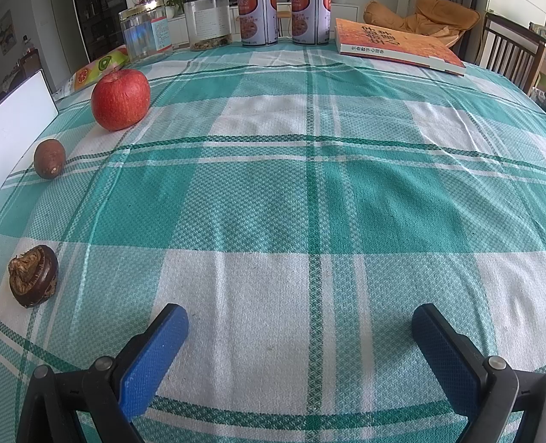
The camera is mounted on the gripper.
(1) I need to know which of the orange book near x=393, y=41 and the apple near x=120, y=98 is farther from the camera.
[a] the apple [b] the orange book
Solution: b
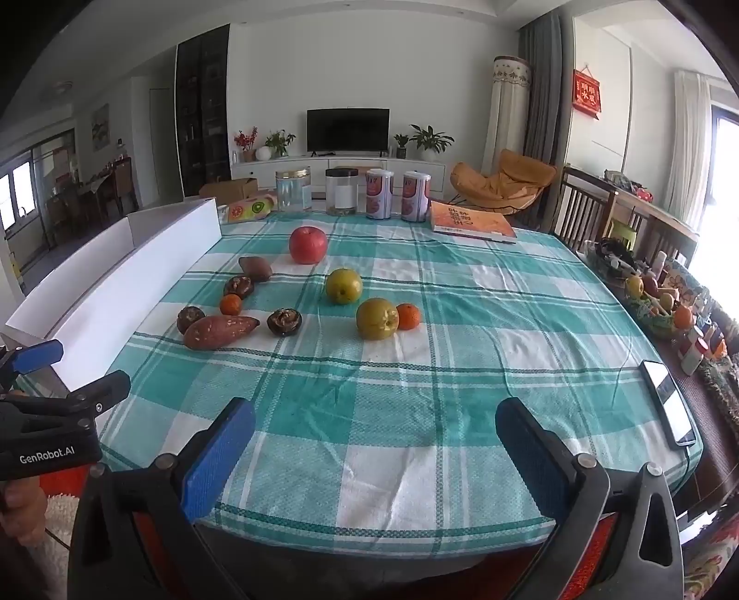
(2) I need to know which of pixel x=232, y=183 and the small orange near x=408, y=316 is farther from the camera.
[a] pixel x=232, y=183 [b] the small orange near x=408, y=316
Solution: a
